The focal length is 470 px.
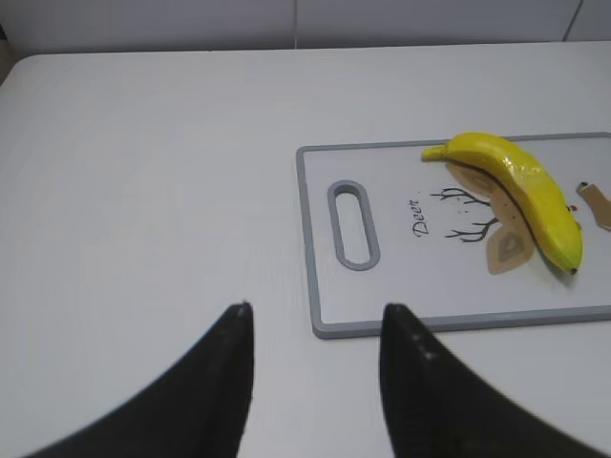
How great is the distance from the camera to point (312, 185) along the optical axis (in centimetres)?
48.7

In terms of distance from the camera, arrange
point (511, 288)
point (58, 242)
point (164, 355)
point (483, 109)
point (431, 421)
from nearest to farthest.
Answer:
1. point (431, 421)
2. point (164, 355)
3. point (511, 288)
4. point (58, 242)
5. point (483, 109)

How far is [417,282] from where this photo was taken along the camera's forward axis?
40.6 centimetres

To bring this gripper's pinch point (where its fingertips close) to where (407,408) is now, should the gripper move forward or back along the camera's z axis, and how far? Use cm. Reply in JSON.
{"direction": "back", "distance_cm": 2.7}

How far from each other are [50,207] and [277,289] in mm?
251

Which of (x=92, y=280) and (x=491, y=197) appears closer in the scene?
(x=92, y=280)

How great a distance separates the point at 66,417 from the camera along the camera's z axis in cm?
33.8

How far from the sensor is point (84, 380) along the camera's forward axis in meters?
0.356

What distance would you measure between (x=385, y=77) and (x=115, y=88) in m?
0.351

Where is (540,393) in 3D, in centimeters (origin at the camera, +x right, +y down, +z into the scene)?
(17.1, 13.1, 34.7)

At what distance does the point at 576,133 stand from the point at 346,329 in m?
0.366

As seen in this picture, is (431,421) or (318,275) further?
(318,275)

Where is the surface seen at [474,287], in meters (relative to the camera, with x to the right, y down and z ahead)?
(0.142, 0.062, 0.403)

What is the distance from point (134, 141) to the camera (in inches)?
21.29

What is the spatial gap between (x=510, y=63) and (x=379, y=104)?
0.676 feet

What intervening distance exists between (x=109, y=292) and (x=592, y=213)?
0.454 m

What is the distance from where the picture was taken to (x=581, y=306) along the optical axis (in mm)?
390

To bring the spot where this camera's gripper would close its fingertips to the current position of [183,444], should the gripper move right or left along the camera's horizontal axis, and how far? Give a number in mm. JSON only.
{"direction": "left", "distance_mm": 19}

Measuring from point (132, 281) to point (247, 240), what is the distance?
0.107 metres

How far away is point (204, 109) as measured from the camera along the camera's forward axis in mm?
580

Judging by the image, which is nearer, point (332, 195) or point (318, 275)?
point (318, 275)

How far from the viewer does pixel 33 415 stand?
0.339m

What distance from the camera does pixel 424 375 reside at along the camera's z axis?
0.274ft

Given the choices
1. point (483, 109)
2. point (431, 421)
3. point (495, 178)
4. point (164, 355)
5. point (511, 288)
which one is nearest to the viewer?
point (431, 421)

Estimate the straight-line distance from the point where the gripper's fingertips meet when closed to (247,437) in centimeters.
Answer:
24.6

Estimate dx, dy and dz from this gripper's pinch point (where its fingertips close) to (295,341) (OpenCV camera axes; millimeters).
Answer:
(-12, 69, 256)

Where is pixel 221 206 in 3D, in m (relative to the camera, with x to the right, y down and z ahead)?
(-0.087, -0.009, 0.472)
